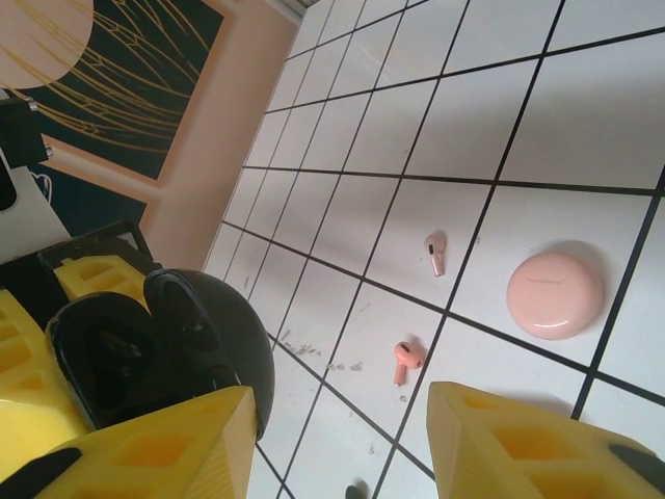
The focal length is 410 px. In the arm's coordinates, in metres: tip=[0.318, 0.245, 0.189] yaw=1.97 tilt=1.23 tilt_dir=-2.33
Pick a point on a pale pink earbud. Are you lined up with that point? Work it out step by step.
Pale pink earbud: pixel (409, 358)
Going straight down, the gripper lands at: (624, 459)
Offset right in the picture ~ -0.108 m
Offset up in the picture ~ 0.075 m
Picture right, in the arm's axes = (cos(yaw), sin(yaw)) = (cos(1.97), sin(1.97)) = (-0.389, 0.921)
Picture up, in the arm's axes = (-sin(yaw), cos(yaw)) = (-0.921, -0.389)
Move = offset right * picture right + offset up * picture up = -0.108 * (-0.389, 0.921) + 0.075 * (-0.921, -0.389) = (-0.027, -0.129) m
New position = tip + move = (0.318, 0.245) + (-0.027, -0.129) = (0.291, 0.116) m
Length of the move = sqrt((-0.027)**2 + (-0.129)**2) = 0.132 m
Lined up (within 0.02 m)? 0.132 >= 0.02, so no
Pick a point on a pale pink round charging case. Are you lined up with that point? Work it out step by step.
Pale pink round charging case: pixel (555, 290)
Going straight down, the gripper lands at: (624, 459)
Offset right in the picture ~ 0.003 m
Offset up in the picture ~ 0.080 m
Picture right, in the arm's axes = (cos(yaw), sin(yaw)) = (cos(1.97), sin(1.97)) = (-0.389, 0.921)
Picture up, in the arm's axes = (-sin(yaw), cos(yaw)) = (-0.921, -0.389)
Move = offset right * picture right + offset up * picture up = 0.003 * (-0.389, 0.921) + 0.080 * (-0.921, -0.389) = (-0.075, -0.028) m
New position = tip + move = (0.318, 0.245) + (-0.075, -0.028) = (0.243, 0.217) m
Length of the move = sqrt((-0.075)**2 + (-0.028)**2) = 0.080 m
Lined up (within 0.02 m)? 0.080 >= 0.02, so no
